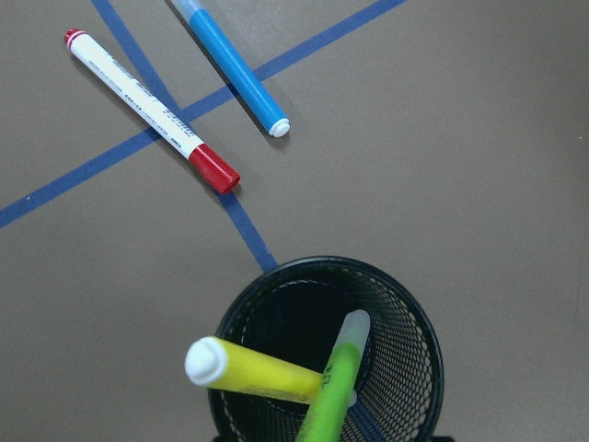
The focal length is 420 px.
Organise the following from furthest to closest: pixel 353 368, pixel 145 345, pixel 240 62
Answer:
1. pixel 240 62
2. pixel 145 345
3. pixel 353 368

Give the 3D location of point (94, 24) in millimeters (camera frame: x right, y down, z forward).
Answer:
(-134, -131, 284)

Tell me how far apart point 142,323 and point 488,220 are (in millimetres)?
226

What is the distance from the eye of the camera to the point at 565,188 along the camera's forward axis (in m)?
0.28

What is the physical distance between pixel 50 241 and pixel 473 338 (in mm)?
265

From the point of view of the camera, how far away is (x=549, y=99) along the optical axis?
0.964 feet

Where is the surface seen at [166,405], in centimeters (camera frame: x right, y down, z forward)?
(-7.4, 10.7, 24.5)

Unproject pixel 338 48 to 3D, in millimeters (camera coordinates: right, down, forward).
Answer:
(30, -118, 291)

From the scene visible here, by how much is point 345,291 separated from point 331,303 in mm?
13

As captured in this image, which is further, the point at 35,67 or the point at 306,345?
the point at 35,67

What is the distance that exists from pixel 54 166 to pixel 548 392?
335mm

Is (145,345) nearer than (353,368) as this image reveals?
No

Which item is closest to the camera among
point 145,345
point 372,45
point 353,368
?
point 353,368

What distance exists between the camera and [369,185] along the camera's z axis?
0.28 metres

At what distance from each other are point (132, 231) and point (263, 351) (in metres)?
0.11

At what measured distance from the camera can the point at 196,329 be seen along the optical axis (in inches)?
9.97

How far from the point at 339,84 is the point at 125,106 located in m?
0.14

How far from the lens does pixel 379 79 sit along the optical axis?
0.949 feet

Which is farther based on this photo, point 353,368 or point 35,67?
point 35,67

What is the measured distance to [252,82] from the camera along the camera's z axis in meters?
0.27

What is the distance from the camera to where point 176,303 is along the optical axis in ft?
0.84

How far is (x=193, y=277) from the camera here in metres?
0.26

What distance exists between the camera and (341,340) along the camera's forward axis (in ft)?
0.72
